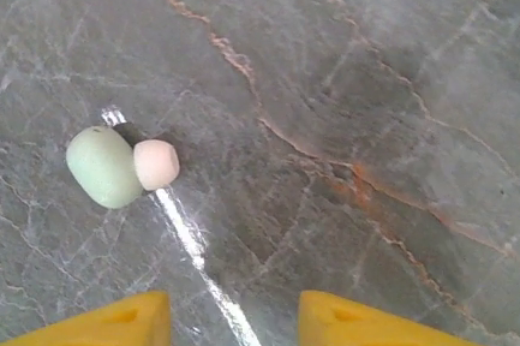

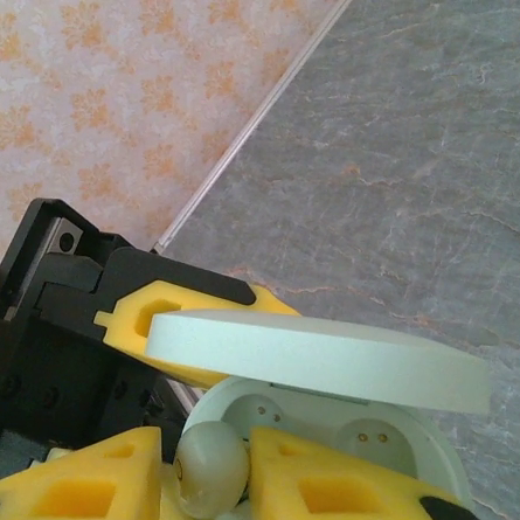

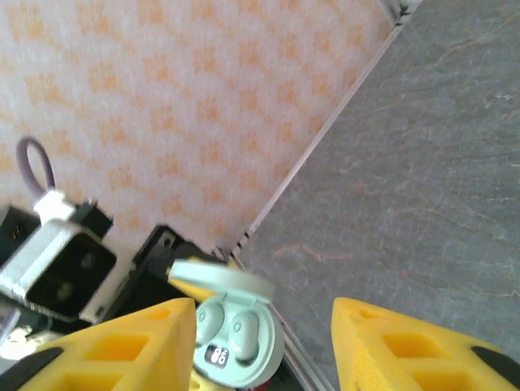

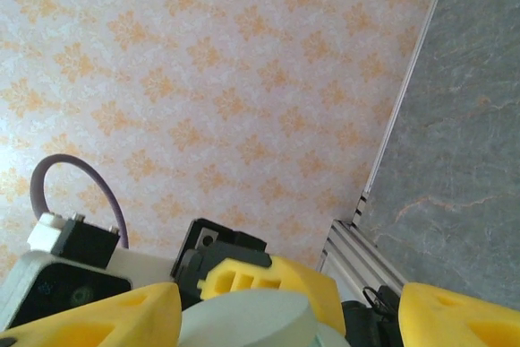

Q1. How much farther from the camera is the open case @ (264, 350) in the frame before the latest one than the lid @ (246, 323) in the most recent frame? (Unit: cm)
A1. 5.9 cm

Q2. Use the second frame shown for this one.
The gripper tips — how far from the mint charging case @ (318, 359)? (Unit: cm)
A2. roughly 4.1 cm

